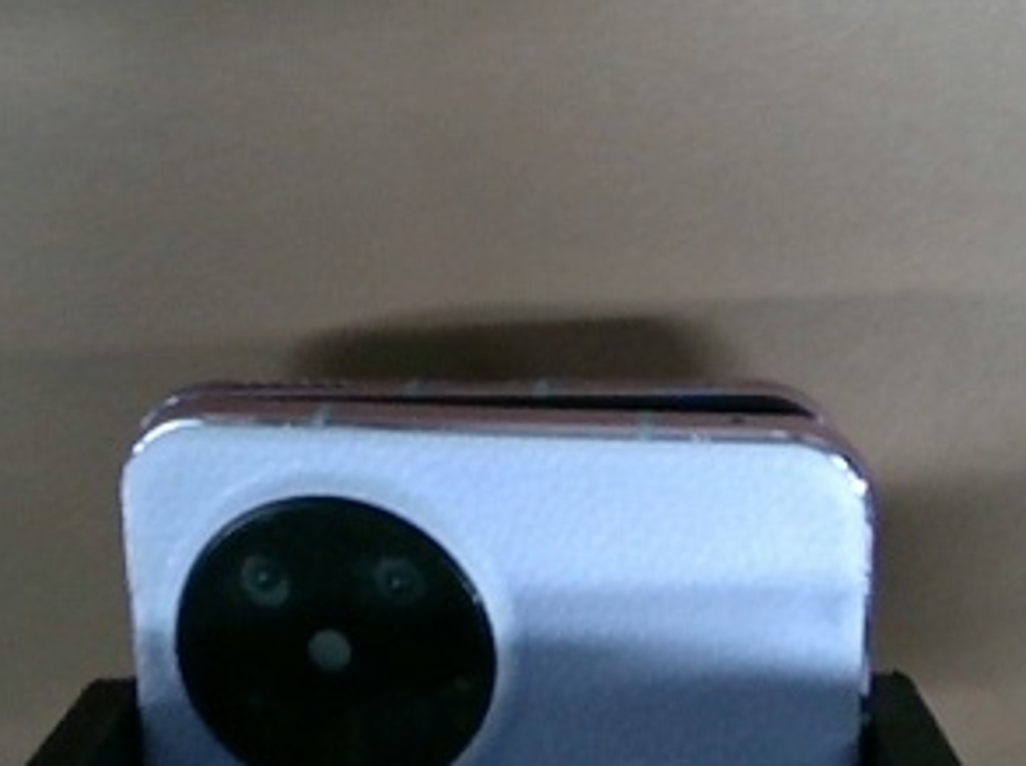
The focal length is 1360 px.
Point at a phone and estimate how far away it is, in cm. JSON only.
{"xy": [502, 655], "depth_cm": 12.9}
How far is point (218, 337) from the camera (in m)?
0.159
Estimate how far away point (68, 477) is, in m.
0.164
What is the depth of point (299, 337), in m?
0.160
